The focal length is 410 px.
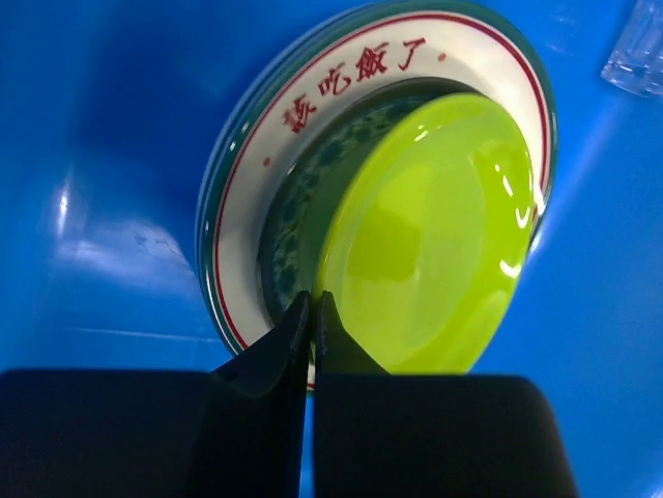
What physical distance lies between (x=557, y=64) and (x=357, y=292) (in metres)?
0.191

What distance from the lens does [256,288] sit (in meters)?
0.176

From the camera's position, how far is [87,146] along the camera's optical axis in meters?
0.149

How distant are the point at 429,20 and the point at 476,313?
0.150 metres

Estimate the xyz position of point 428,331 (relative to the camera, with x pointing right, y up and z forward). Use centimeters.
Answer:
(5.3, -4.3, 22.3)

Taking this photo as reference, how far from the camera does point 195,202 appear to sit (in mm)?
178

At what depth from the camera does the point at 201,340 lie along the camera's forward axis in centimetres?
21.1

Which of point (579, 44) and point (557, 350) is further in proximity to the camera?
point (557, 350)

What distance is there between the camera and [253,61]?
0.164 metres

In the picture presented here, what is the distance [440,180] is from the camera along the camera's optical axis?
188 millimetres

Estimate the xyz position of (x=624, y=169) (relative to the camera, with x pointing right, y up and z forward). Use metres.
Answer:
(0.208, 0.059, 0.286)

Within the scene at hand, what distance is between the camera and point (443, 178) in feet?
0.618

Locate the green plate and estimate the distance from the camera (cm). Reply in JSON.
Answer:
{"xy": [435, 239], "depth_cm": 20.1}

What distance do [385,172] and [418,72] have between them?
47 millimetres

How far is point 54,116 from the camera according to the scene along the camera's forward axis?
140 millimetres

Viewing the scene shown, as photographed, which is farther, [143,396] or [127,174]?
[127,174]

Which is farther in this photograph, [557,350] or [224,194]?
[557,350]

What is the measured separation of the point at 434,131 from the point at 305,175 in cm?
5.6
